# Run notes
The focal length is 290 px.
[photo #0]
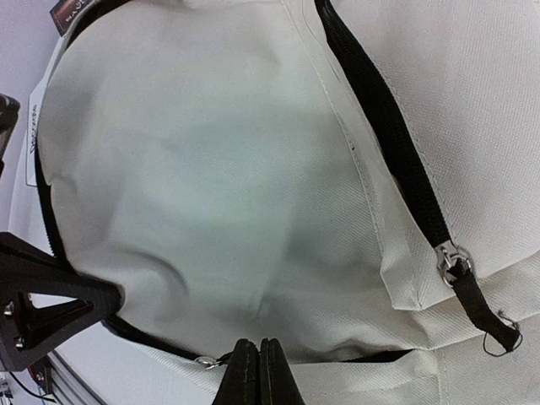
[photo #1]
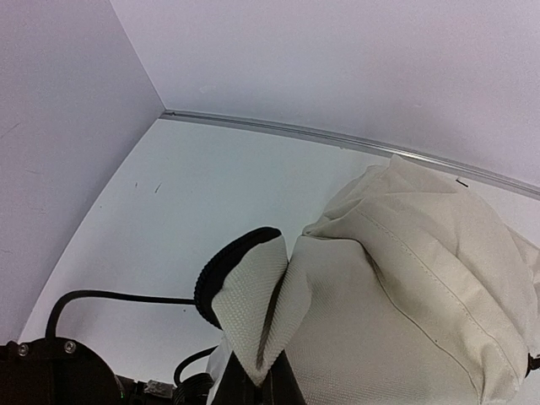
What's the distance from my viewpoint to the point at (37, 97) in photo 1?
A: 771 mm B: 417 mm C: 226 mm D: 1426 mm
B

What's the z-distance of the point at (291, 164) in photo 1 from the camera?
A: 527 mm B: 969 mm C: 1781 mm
A

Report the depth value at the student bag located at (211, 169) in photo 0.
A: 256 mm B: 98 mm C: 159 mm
C

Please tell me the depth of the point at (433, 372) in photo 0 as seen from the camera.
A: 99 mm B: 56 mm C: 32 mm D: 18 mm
A

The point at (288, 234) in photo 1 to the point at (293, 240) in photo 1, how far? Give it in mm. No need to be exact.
12 mm

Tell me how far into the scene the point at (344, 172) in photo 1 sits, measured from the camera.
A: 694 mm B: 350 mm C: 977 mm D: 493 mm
D

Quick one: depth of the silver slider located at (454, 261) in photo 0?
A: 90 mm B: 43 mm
A

